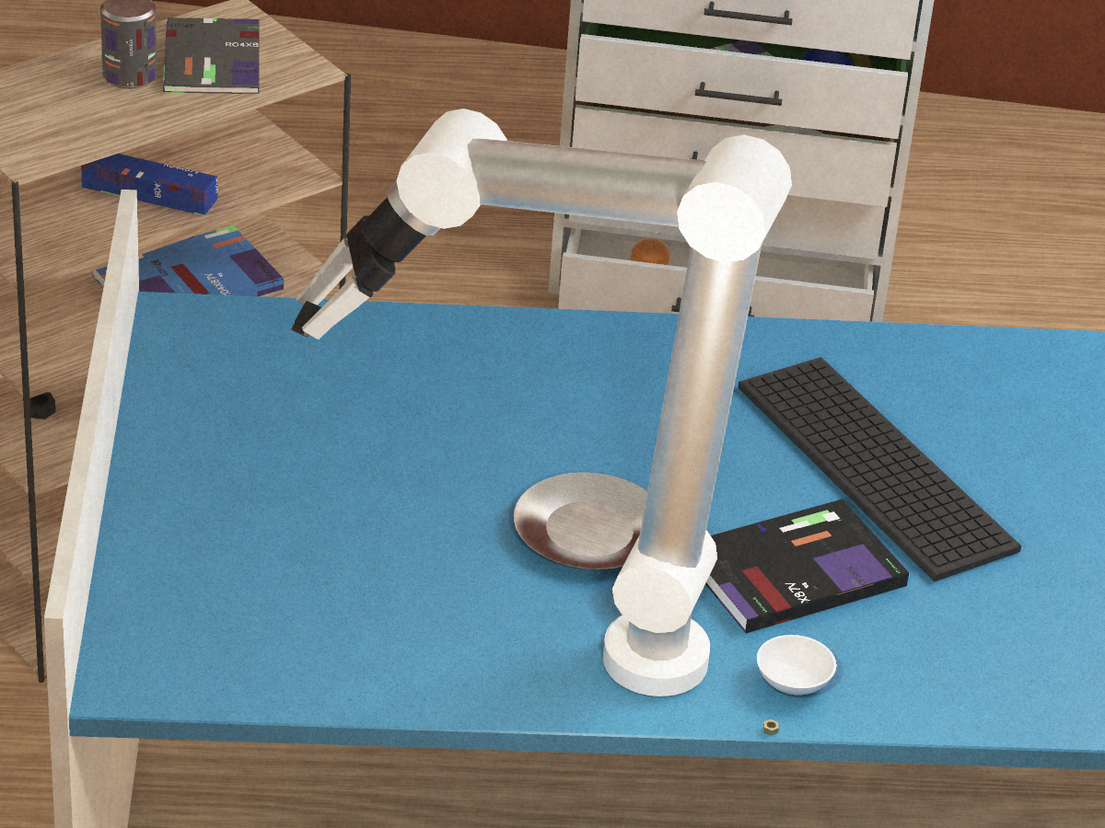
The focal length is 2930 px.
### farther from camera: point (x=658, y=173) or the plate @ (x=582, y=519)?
The plate @ (x=582, y=519)

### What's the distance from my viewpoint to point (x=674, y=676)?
3.31 meters

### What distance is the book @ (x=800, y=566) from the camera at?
3.50 meters

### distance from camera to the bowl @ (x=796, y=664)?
3.38 meters

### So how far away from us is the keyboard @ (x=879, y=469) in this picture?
3.67 meters

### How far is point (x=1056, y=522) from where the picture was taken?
3.63 meters

